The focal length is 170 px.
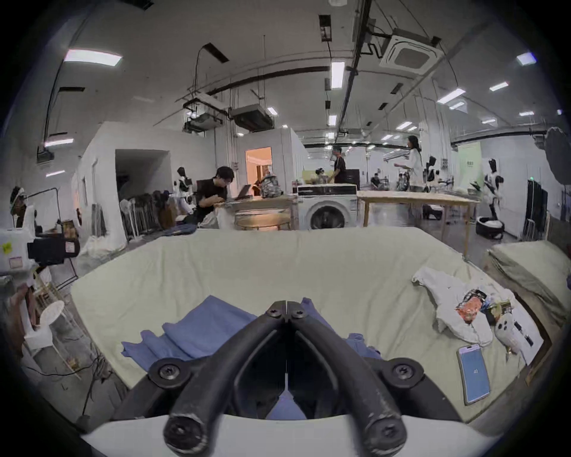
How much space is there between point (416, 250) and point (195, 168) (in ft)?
21.098

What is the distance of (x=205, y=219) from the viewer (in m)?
1.967

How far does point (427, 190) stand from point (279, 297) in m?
4.636

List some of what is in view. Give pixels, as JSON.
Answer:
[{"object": "white garment", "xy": [448, 296]}, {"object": "phone", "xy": [473, 372]}]

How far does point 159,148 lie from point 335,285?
5724mm

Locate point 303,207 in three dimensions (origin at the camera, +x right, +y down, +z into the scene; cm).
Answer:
(17.6, -20.7, 166.3)

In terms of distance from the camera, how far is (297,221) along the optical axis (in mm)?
1753

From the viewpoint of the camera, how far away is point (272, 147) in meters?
6.224

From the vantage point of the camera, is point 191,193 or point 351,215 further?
point 191,193

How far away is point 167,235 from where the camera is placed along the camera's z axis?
1.156m

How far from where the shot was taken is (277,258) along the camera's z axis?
75.0 centimetres

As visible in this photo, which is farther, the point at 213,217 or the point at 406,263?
the point at 213,217

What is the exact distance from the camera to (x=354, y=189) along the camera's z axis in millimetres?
1514

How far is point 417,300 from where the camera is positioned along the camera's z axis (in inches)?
14.44

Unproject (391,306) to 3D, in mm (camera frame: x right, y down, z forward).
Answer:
(296, 217, 381)

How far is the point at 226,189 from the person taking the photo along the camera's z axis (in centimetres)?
204.9

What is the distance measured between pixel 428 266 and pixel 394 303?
30.5cm

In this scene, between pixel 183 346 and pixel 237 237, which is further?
pixel 237 237
